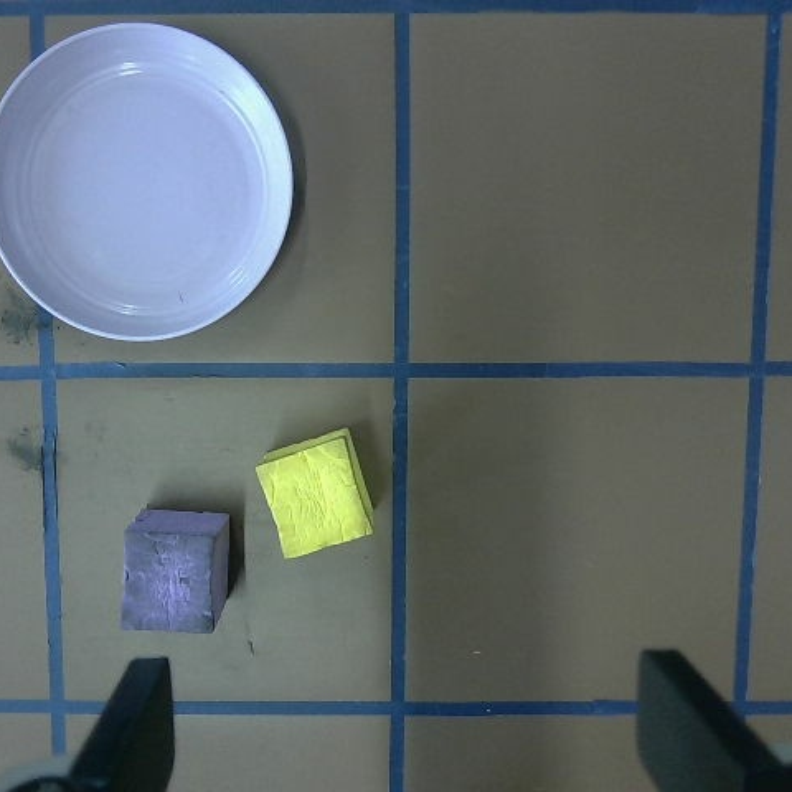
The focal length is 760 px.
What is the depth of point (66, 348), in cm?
51.9
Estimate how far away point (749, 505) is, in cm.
52.1
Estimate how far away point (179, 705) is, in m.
0.538
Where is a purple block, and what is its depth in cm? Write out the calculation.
Position in the image: (175, 578)
Edges: (173, 631), (178, 513)
Span in the image = √((178 − 173)² + (631 − 513)²) = 118 px
Real span ≈ 7.5 cm
Depth = focal length × real span ÷ span in the image = 760 × 7.5 ÷ 118 = 48.3 cm
